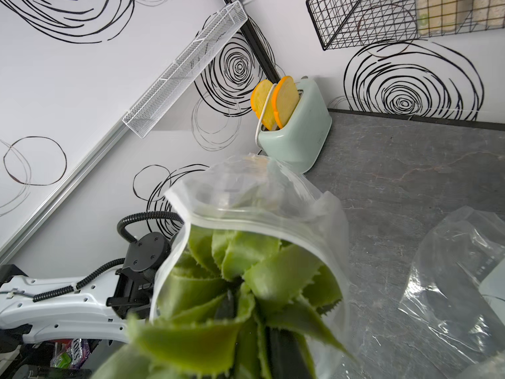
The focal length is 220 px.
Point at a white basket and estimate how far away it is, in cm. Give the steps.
Position in the image: (148, 109)
Opposite edges: (131, 129), (242, 6)
Size in pixels = sqrt((242 - 131)^2 + (129 - 6)^2) = 166 px
Physical size ≈ 45.6 cm
Depth = focal length * physical size / size in pixels = 220 * 45.6 / 166 = 60.4 cm
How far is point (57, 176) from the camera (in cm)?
58.5
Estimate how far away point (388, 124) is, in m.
0.600
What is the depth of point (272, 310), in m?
0.076
